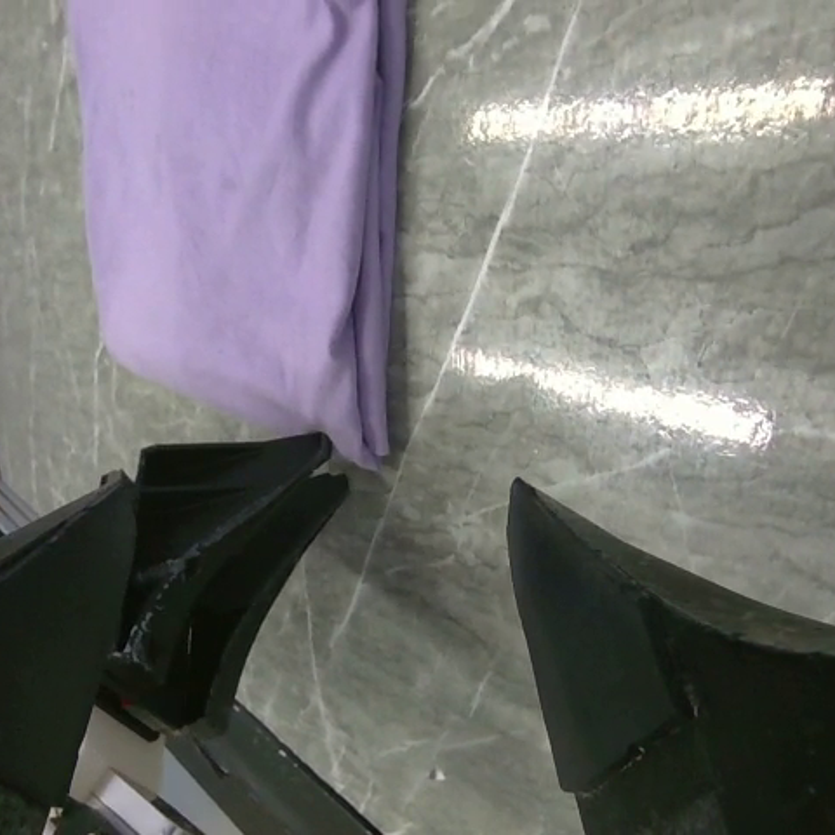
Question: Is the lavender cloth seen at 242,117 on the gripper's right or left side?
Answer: Left

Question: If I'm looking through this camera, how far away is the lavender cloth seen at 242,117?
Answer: About 11.0 inches

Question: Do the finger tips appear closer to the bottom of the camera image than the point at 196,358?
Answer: Yes

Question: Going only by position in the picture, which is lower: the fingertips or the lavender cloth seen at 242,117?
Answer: The fingertips

